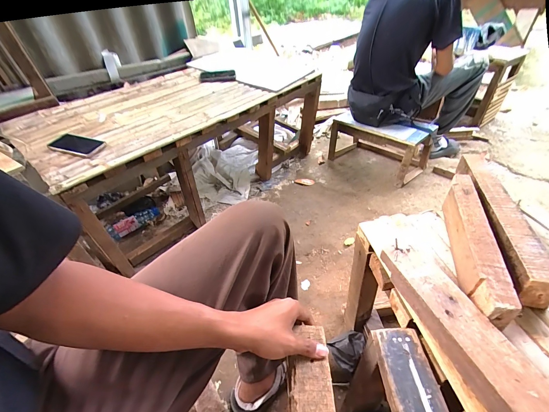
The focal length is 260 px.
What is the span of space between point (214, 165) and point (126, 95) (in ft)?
1.73

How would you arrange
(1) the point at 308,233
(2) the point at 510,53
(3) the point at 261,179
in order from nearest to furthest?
(1) the point at 308,233 → (3) the point at 261,179 → (2) the point at 510,53

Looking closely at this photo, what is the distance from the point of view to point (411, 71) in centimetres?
126.0

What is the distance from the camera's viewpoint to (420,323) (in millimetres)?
376

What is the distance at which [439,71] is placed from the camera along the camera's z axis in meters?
1.22

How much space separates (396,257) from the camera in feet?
1.38

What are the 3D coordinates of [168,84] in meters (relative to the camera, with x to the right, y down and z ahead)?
(-0.410, -0.471, 1.026)

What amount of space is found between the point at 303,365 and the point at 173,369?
0.17 m

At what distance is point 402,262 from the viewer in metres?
0.41

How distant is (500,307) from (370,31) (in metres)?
1.31

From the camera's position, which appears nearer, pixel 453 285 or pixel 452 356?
pixel 452 356

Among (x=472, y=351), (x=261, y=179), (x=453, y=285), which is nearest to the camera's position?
(x=472, y=351)

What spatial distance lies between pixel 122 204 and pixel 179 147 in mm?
604

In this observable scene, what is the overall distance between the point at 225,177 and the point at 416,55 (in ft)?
3.51

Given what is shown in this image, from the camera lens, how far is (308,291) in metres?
0.89

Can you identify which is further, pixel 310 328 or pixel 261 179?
pixel 261 179

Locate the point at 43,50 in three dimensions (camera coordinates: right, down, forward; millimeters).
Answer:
(-1082, -728, 1238)

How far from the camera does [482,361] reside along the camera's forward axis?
29.8cm

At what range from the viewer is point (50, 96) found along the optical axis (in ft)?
3.45

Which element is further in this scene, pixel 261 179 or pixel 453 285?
pixel 261 179

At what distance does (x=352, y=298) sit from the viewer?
66.0 centimetres

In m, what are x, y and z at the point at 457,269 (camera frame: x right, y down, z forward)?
(0.293, 0.102, 0.423)

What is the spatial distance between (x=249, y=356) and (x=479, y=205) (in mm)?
520
